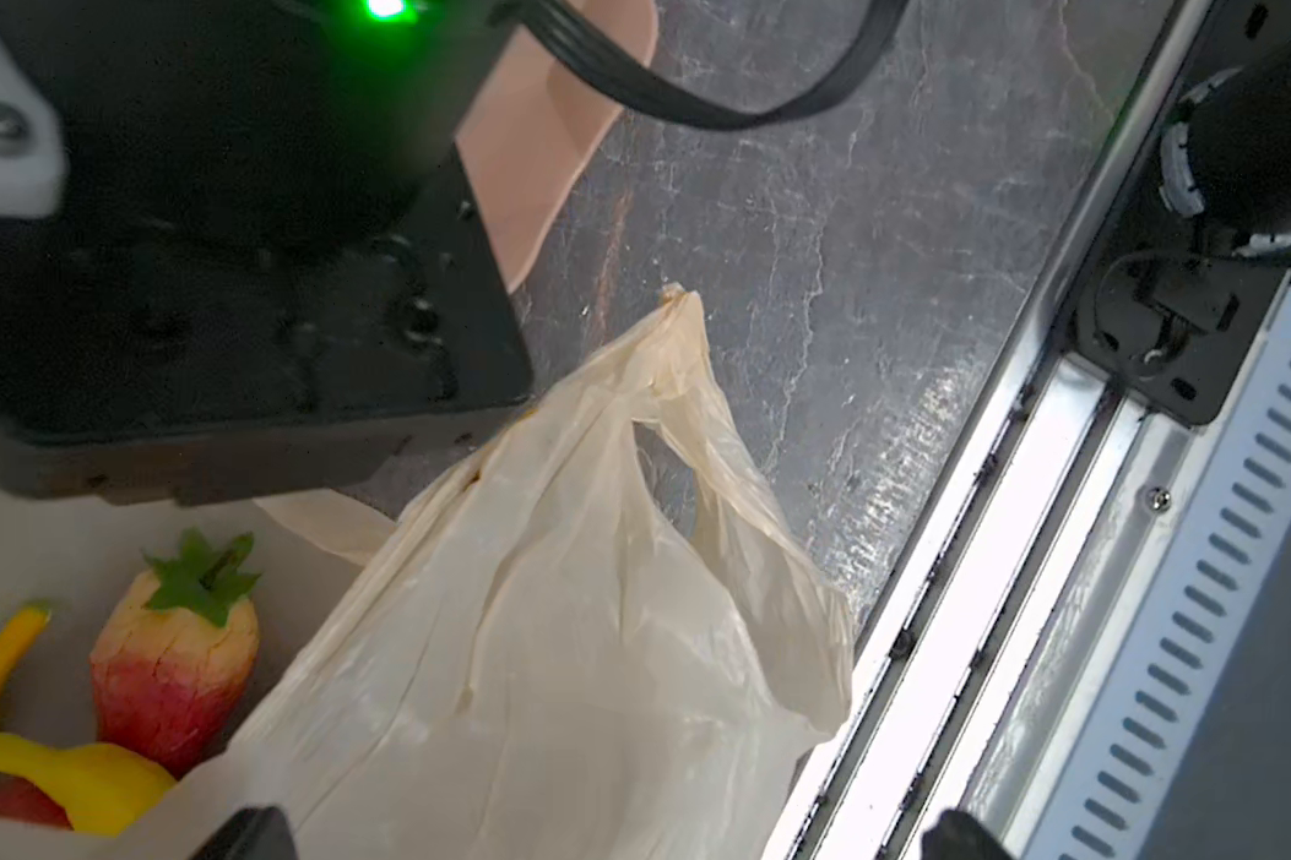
**Question:** check: width of the plump strawberry at (x=172, y=660) < 3 centimeters?
A. No
B. Yes
**Answer:** A

